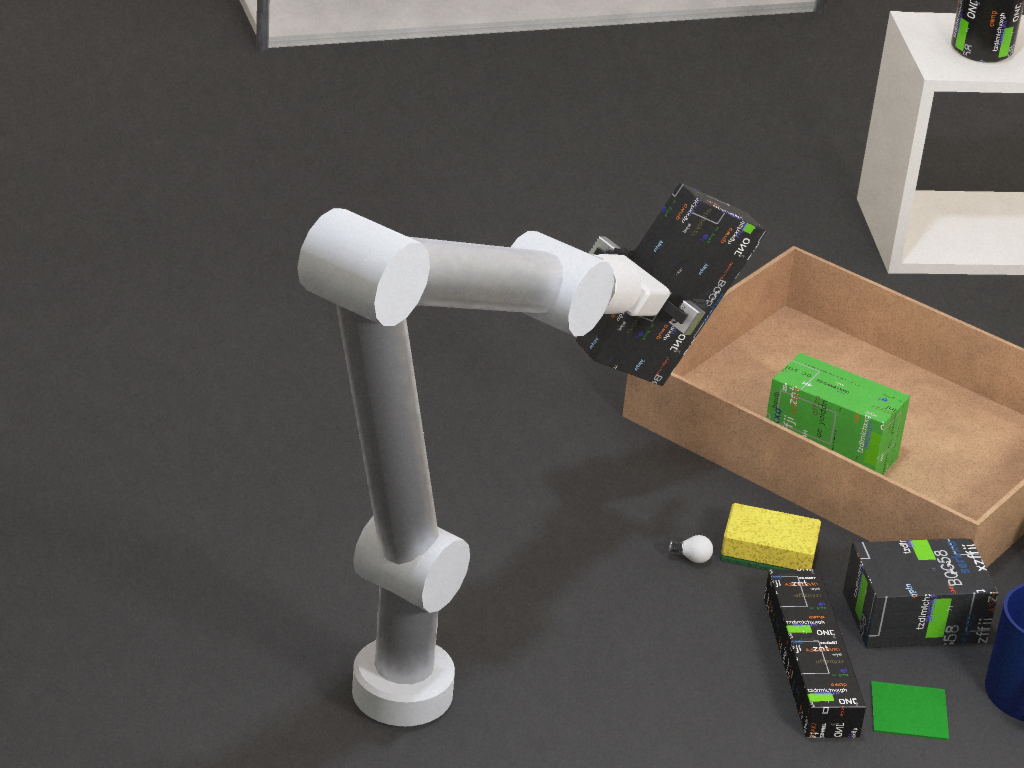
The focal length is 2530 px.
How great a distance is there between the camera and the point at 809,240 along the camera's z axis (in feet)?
9.47

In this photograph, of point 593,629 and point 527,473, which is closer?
point 593,629

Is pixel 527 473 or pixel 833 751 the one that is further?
pixel 527 473

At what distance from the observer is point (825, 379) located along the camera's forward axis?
2.50 m

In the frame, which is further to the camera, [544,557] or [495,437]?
[495,437]

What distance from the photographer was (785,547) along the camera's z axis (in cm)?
235.4

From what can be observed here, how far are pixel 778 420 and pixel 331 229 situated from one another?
79.6cm

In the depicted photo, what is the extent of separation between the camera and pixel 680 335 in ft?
7.67

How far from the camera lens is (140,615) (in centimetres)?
224.8

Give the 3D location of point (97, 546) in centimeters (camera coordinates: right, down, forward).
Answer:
(-38.2, 15.0, 232.4)

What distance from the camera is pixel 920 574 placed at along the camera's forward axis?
2.29 m

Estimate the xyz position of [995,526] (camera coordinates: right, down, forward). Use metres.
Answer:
(0.454, 0.134, 2.372)

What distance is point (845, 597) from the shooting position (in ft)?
7.69

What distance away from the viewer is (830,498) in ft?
7.98

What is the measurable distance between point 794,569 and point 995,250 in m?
0.67

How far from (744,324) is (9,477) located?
2.619 feet

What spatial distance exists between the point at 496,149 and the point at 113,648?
3.291 feet
